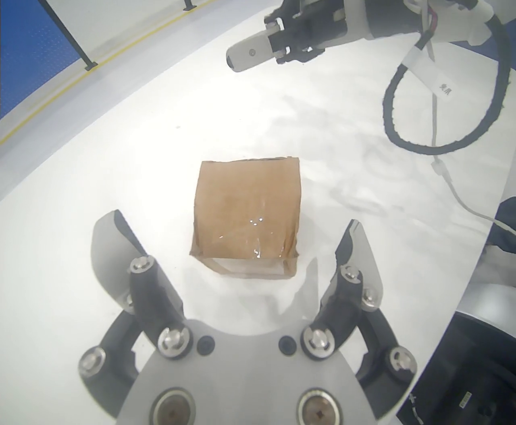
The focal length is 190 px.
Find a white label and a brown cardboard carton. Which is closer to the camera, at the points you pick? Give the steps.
White label: at (416, 61), depth: about 9.8 cm
Brown cardboard carton: at (246, 208), depth: about 13.4 cm
Compare the depths: 9.8 < 13.4
Answer: white label
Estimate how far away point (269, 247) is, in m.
0.122
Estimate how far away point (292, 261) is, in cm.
13.3
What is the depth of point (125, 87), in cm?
176.4
